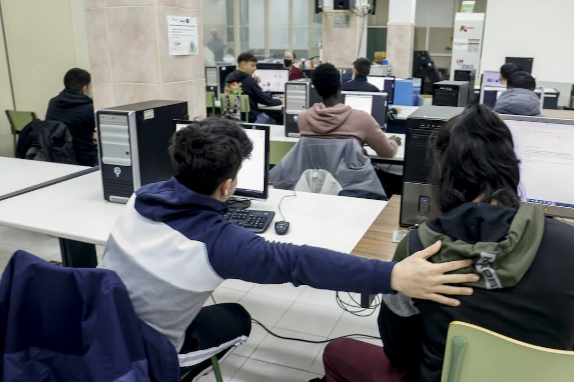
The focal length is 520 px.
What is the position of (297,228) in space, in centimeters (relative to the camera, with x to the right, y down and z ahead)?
(4, 15, 212)

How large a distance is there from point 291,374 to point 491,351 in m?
1.38

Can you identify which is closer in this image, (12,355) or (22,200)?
(12,355)

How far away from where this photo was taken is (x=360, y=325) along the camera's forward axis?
268 centimetres

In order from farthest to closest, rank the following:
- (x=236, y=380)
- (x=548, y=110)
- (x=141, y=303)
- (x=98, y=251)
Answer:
(x=548, y=110) → (x=98, y=251) → (x=236, y=380) → (x=141, y=303)

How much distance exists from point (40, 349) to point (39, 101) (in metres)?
4.26

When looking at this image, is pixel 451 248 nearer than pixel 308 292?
Yes

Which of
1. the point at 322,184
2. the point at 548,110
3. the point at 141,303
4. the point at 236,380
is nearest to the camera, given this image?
the point at 141,303

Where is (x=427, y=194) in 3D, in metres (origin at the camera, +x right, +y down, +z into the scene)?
(0.55, 0.01, 2.02)

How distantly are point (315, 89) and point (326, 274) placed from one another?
2164 millimetres

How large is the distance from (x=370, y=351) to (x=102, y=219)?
4.25ft

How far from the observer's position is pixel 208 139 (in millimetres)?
1464

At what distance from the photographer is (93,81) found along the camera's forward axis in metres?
3.54

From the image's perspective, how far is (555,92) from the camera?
5.76 m

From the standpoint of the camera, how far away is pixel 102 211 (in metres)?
2.35

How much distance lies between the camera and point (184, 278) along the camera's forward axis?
4.44 ft

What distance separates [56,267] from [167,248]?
10.1 inches

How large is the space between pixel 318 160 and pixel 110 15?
167 centimetres

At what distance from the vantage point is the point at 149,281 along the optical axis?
53.1 inches

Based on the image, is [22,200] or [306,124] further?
[306,124]

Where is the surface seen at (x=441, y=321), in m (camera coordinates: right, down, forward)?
(0.35, 0.30, 1.17)

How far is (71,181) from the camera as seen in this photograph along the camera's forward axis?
2860mm

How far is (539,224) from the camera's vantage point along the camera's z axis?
3.56 ft
